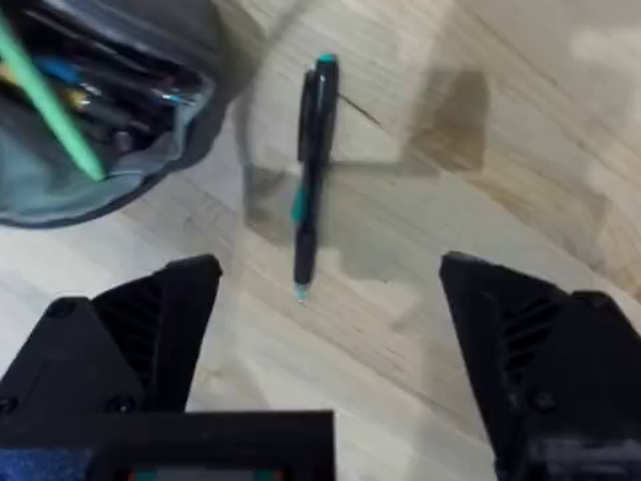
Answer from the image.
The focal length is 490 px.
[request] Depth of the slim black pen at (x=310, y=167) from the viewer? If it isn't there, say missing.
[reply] 26.0 cm
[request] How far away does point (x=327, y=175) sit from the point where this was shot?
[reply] 26.6 cm
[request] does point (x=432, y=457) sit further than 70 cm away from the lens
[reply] No
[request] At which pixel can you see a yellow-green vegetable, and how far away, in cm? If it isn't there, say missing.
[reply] missing
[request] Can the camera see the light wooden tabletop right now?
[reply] Yes
